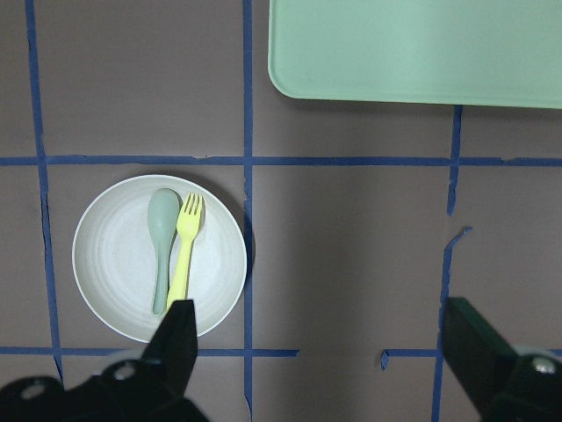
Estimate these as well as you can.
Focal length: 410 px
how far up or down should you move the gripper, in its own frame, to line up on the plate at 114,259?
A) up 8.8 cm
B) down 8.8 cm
B
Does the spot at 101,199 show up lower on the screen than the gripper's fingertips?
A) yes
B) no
B
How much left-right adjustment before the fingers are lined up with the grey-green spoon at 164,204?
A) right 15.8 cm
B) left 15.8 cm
B
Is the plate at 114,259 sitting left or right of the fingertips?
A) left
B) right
A
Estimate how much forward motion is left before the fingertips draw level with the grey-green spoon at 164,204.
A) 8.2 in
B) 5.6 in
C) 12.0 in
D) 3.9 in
C
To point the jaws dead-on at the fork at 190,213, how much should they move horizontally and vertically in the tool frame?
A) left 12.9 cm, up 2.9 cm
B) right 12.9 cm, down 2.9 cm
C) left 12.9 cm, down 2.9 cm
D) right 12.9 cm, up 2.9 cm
C
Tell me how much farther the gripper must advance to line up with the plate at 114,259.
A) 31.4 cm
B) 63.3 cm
A
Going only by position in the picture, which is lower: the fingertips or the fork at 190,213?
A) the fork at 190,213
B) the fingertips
B
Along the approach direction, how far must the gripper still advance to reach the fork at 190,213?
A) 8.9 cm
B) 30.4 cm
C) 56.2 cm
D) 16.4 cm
B
